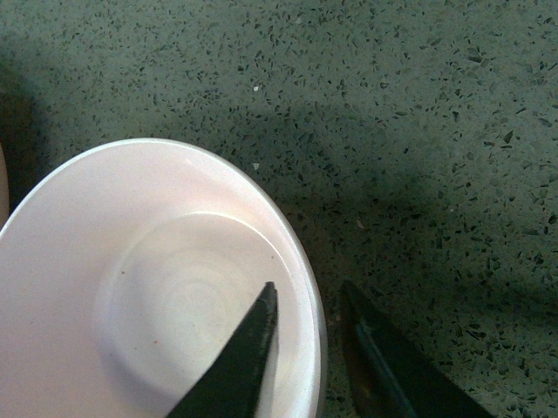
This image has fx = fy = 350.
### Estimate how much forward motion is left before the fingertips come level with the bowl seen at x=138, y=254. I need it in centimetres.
Looks like 4.2cm.

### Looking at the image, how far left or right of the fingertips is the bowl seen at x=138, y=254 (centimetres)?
Looks like 6.8cm to the left.

